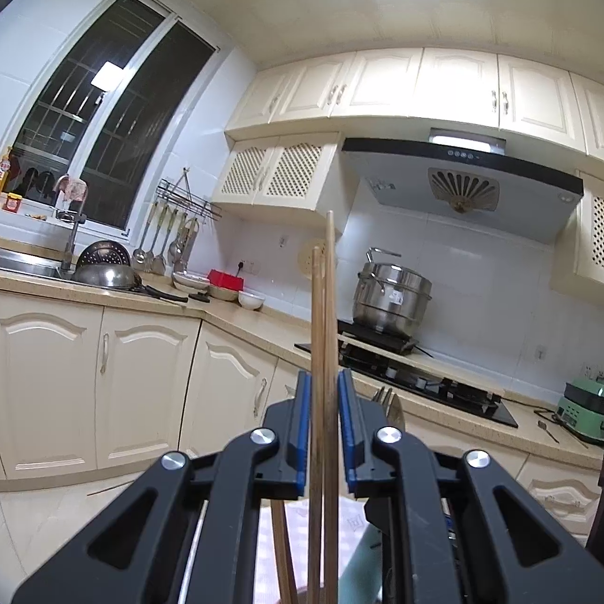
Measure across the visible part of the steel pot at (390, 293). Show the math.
Real size ≈ 27.7 cm
Opposite edges: (355, 286), (425, 311)
Size in pixels = √((425 − 355)² + (311 − 286)²) = 74 px
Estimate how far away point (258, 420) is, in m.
0.927
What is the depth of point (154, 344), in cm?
92.6
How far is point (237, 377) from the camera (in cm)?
98.8
